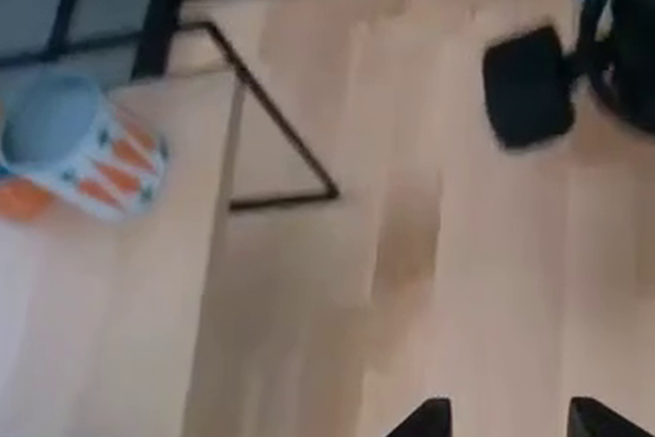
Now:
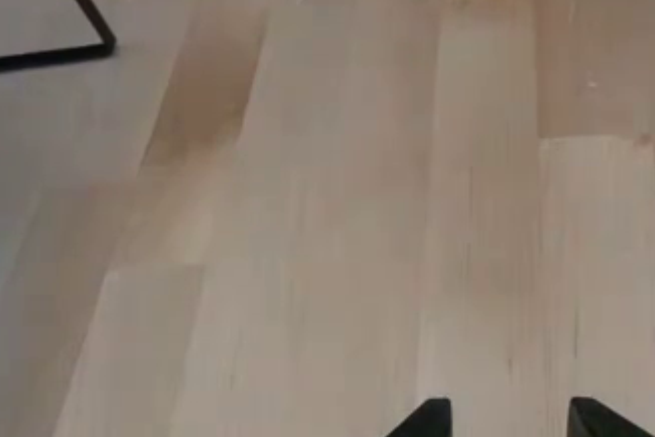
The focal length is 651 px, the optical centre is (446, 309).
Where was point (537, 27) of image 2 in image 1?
[639, 199]
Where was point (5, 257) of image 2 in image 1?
[294, 358]
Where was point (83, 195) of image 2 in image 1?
[336, 315]
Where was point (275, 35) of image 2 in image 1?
[450, 190]
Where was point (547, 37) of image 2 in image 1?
[645, 209]
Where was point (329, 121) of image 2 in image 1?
[493, 270]
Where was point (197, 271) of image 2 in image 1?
[417, 379]
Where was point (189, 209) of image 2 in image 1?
[406, 333]
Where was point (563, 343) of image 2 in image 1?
out of view
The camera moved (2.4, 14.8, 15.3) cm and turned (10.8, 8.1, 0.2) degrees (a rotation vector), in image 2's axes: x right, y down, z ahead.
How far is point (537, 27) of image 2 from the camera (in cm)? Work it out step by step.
Match in image 1: (639, 199)
Lens distortion: small
Corrected for the turn = (639, 199) rotated by (-10.8, -8.1, -0.2) degrees = (540, 324)
Parallax in y = 324 - 27 = 297 px
Pixels from centre = 324 - 309 = 15 px
Depth = (focal length * move down - pixels from centre * move ahead) / parallax = (651 * 14.8 - 15 * 15.3) / 297 = (9634.8 - 229.5) / 297 = 9405.3 / 297 = 31.7 cm
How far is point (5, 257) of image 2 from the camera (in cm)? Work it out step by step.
Match in image 1: (294, 358)
Lens distortion: small
Corrected for the turn = (294, 358) rotated by (-10.8, -8.1, -0.2) degrees = (186, 491)
Parallax in y = 491 - 257 = 234 px
Pixels from centre = 491 - 309 = 182 px
Depth = (focal length * move down - pixels from centre * move ahead) / parallax = (651 * 14.8 - 182 * 15.3) / 234 = (9634.8 - 2784.6) / 234 = 6850.2 / 234 = 29.3 cm
